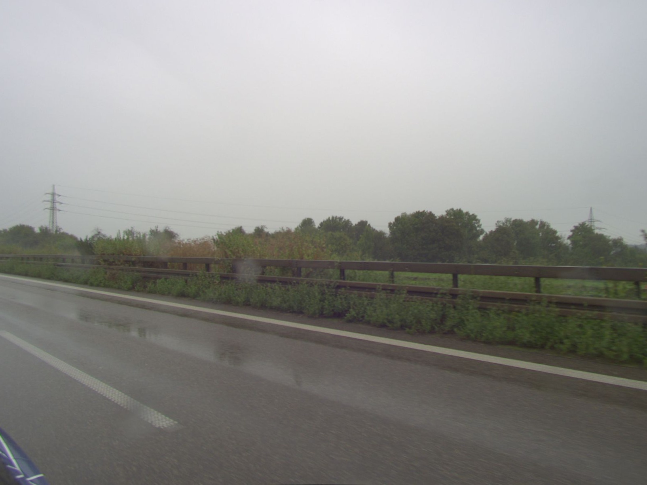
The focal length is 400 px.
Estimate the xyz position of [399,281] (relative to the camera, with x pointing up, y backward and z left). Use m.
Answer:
(-0.75, -8.14, -1.54)

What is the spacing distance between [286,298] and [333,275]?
4.45ft

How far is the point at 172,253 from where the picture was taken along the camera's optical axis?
53.1 feet

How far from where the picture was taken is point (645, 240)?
237 inches

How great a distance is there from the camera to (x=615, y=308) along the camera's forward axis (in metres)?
5.55

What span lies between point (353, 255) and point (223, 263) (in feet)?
13.8

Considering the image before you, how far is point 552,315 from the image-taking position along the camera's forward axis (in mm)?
5757

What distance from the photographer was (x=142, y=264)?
616 inches

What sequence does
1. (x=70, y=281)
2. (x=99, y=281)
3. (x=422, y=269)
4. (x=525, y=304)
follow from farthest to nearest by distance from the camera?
(x=70, y=281) > (x=99, y=281) > (x=422, y=269) > (x=525, y=304)

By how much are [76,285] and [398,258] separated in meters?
14.1

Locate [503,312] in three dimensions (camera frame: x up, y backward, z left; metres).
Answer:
(-1.12, -6.62, -2.95)

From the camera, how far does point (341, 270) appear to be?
8.93 metres

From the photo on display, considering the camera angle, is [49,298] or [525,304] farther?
[49,298]

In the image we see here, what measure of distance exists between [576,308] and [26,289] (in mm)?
17452

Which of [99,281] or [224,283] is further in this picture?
[99,281]

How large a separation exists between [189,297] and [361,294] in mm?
5675

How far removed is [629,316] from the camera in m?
5.36

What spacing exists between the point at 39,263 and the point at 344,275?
19663 mm

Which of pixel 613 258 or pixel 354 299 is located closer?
pixel 613 258

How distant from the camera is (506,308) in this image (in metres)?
6.38

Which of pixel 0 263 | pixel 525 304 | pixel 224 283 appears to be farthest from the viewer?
pixel 0 263

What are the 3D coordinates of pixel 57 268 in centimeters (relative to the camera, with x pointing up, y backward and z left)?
(-125, -2010, 1330)

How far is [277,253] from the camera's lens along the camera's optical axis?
1227cm
